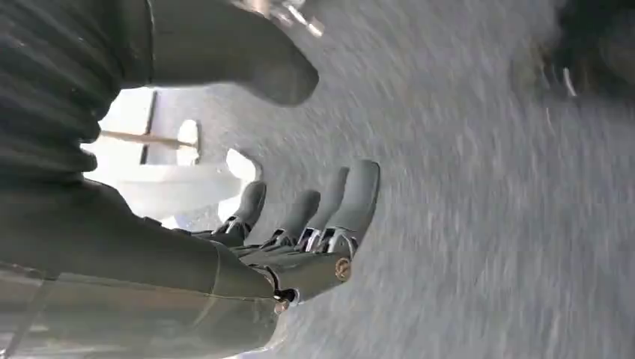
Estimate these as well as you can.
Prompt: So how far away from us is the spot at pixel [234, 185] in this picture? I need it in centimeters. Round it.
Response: Roughly 108 centimeters from the viewpoint.

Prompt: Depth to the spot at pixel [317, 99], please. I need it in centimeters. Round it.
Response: It's about 85 centimeters away.

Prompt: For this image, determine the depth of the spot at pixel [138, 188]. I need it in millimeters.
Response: The spot at pixel [138, 188] sits about 879 millimeters away.

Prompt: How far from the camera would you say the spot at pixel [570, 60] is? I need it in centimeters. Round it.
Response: Somewhere near 41 centimeters.

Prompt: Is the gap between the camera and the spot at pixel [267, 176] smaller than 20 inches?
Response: No.

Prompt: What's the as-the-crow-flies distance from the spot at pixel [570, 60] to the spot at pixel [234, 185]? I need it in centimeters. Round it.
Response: roughly 92 centimeters

